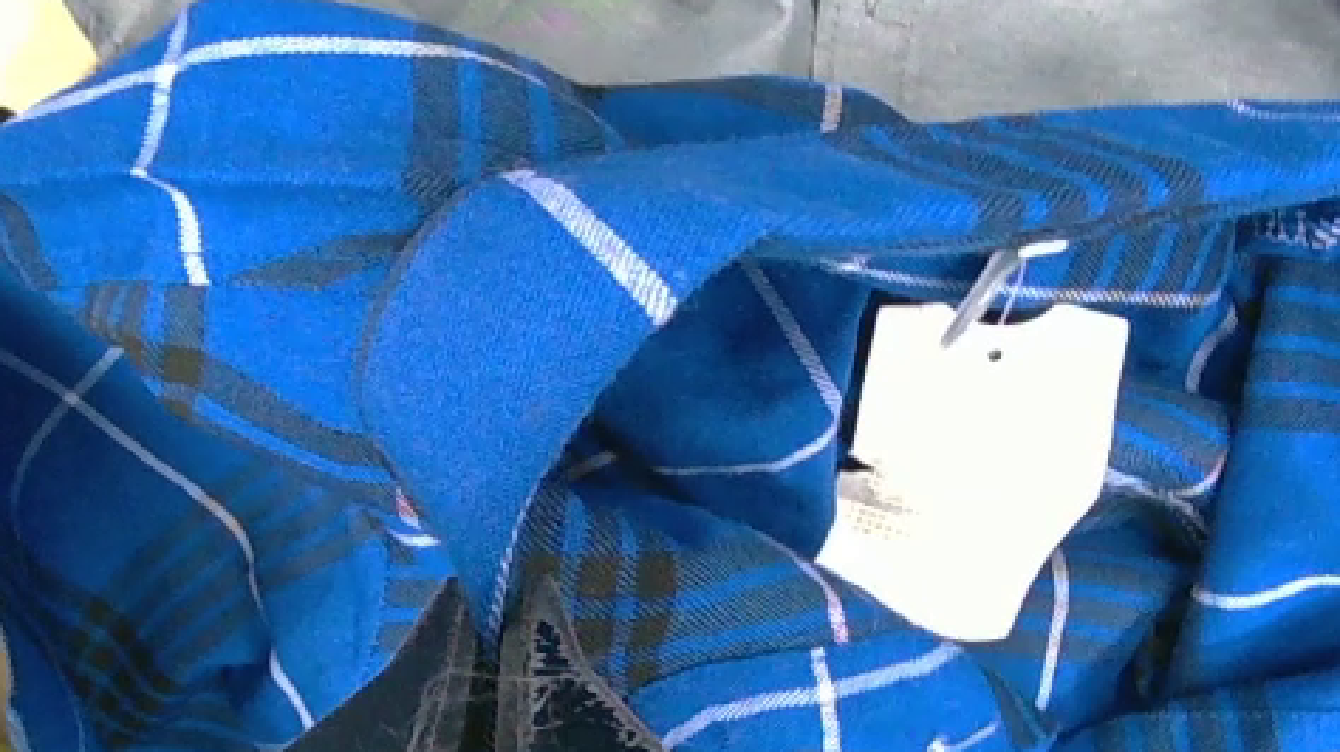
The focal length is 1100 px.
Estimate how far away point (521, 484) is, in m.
0.12
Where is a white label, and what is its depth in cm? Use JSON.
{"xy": [973, 462], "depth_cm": 22.2}
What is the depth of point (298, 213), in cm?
17.9
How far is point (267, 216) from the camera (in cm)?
18.0
